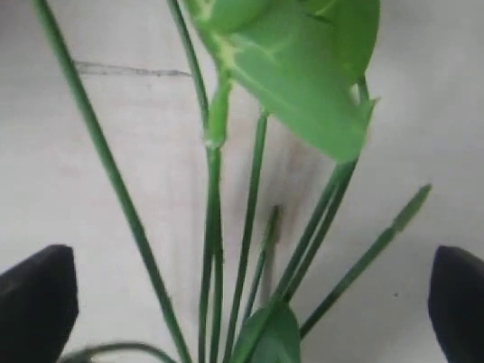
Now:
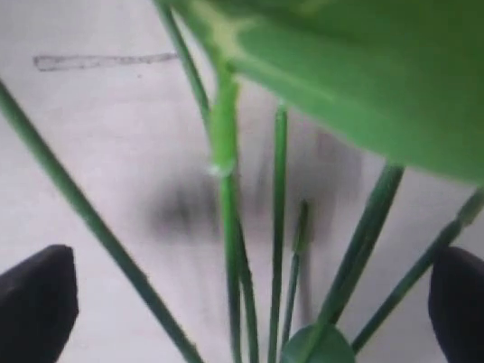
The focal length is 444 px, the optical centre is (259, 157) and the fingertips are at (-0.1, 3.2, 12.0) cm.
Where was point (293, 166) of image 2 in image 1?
[268, 177]
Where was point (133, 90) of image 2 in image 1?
[142, 96]
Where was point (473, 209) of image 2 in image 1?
[406, 218]
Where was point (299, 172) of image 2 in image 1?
[272, 184]
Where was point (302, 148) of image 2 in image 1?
[276, 163]
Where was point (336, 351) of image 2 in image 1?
[286, 323]
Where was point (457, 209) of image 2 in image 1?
[394, 216]
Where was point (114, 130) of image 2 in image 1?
[123, 127]
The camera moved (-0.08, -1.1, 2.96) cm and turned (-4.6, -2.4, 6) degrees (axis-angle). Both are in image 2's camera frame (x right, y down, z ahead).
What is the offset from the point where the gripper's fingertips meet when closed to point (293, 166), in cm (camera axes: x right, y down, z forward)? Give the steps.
In image 1: (268, 177)
Lens distortion: small
With the camera's turn undone = (268, 177) rotated by (4.6, 2.4, -6) degrees = (287, 139)
Shift in y = 139 - 166 = -27 px
Pixels from centre = 139 - 157 = -18 px
Depth = (focal length × move down - pixels from centre × move ahead) / shift = (444 × (-1.1) - (-18) × 2.96) / (-27) = (-488.4 - (-53.28)) / (-27) = -435.12 / (-27) = 16.1 cm
Right of the camera = (x - centre x) × depth / focal length = (293 - 259) × 16.1 / 444 = 1.2 cm
Down from the camera = (y - centre y) × depth / focal length = (166 - 157) × 16.1 / 444 = 0.3 cm
From the fingertips = (right, down, depth) - fingertips = (1.2, 0.3, 16.1) - (-0.1, 3.2, 12.0) = (1.3, -2.9, 4.1) cm
Would closing now pinch that exact spot? no
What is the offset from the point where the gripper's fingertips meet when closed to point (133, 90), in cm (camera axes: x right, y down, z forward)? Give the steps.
In image 1: (142, 96)
Lens distortion: small
With the camera's turn undone = (142, 96) rotated by (4.6, 2.4, -6) degrees = (153, 72)
Shift in x = 153 - 133 = 20 px
Pixels from centre = 153 - 259 = -106 px
Depth = (focal length × move right - pixels from centre × move ahead) / shift = (444 × (-0.08) - (-106) × 2.96) / 20 = (-35.52 - (-313.76)) / 20 = 278.24 / 20 = 13.9 cm
Right of the camera = (x - centre x) × depth / focal length = (133 - 259) × 13.9 / 444 = -3.9 cm
Down from the camera = (y - centre y) × depth / focal length = (90 - 157) × 13.9 / 444 = -2.1 cm
From the fingertips = (right, down, depth) - fingertips = (-3.9, -2.1, 13.9) - (-0.1, 3.2, 12.0) = (-3.8, -5.3, 1.9) cm
Would closing now pinch that exact spot? no
